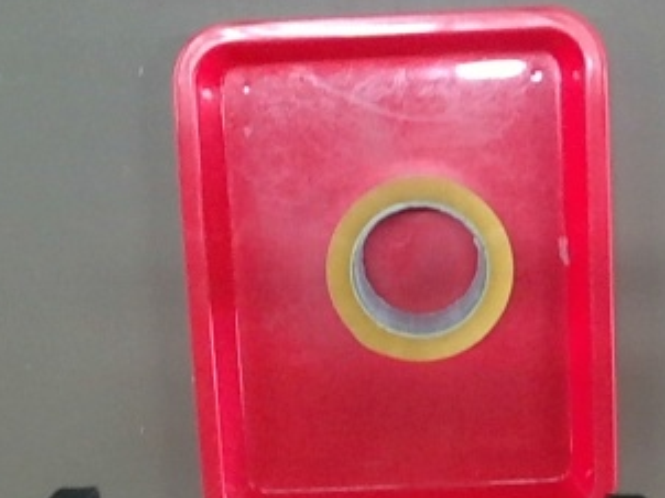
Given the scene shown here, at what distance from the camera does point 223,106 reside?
0.556m

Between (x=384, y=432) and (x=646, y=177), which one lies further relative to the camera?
(x=384, y=432)

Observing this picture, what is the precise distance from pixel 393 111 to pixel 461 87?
46 mm

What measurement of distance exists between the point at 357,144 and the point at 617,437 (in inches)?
10.25

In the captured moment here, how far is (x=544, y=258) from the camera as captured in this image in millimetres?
548

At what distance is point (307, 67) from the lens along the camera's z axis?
1.793 ft

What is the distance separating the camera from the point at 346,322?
0.517m

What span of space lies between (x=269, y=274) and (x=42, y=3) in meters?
0.228

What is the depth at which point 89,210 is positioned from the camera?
577 millimetres

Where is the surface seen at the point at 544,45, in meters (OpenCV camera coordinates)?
(0.133, -0.128, 0.519)

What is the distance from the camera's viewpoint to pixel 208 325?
21.81 inches

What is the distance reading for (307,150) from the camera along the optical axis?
0.555 meters

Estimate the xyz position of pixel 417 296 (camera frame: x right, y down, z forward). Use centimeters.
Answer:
(5.6, 3.1, 56.1)

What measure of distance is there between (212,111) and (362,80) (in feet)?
0.318

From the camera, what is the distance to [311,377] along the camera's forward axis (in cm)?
57.7

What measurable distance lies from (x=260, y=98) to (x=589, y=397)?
0.286m

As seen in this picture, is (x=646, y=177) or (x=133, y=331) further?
(x=133, y=331)

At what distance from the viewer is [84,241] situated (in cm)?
58.1

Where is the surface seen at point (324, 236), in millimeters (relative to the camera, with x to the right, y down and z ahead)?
(-4, -8, 562)

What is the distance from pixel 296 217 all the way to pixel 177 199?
79 mm

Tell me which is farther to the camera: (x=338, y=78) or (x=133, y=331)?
(x=133, y=331)
